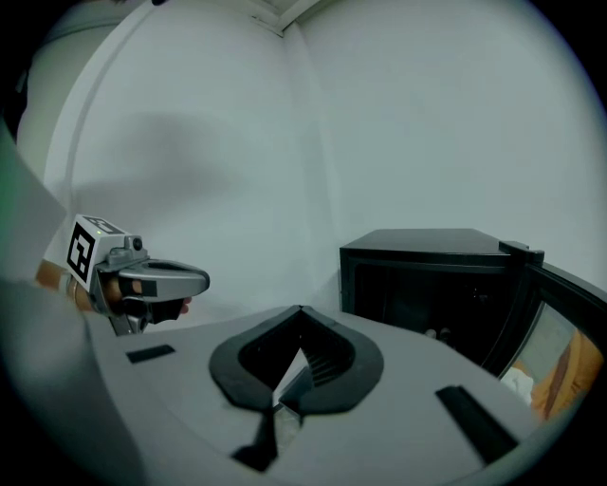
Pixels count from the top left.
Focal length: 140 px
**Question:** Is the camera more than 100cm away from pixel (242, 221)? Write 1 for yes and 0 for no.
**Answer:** 0

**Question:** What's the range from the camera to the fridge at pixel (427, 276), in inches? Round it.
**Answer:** 17in

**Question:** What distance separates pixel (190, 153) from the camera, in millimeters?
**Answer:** 354mm

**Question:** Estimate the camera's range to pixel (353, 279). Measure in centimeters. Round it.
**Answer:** 31cm

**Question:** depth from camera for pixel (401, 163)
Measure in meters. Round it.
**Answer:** 0.45m

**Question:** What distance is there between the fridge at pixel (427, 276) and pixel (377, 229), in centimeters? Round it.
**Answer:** 28cm

